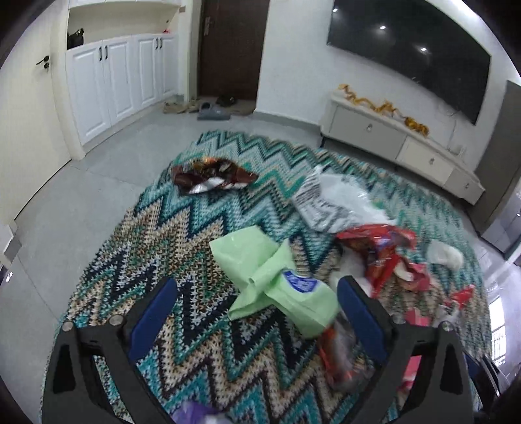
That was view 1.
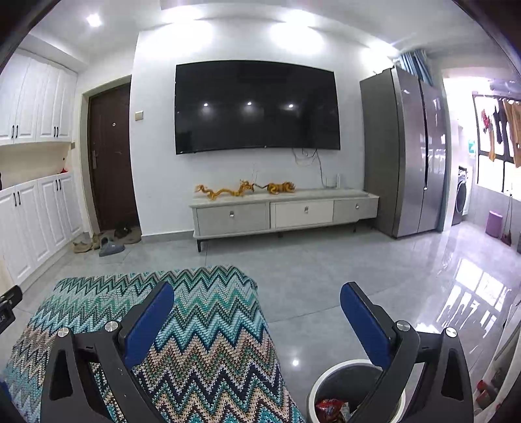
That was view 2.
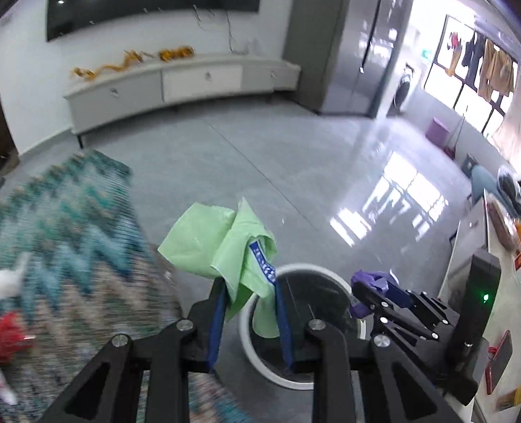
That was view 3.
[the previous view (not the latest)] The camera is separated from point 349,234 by 1.86 metres.
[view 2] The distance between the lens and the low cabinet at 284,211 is 1.66 metres.
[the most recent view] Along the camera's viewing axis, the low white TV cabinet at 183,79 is 1.18 metres out.
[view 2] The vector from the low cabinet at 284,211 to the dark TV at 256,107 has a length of 0.96 metres.
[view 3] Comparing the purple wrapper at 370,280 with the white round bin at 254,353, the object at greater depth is the white round bin.
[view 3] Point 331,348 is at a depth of 0.06 metres.
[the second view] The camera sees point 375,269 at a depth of 1.25 metres.
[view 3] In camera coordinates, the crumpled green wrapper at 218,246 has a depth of 0.13 metres.
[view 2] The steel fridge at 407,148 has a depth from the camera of 1.34 metres.
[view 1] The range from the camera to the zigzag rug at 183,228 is 0.20 metres.
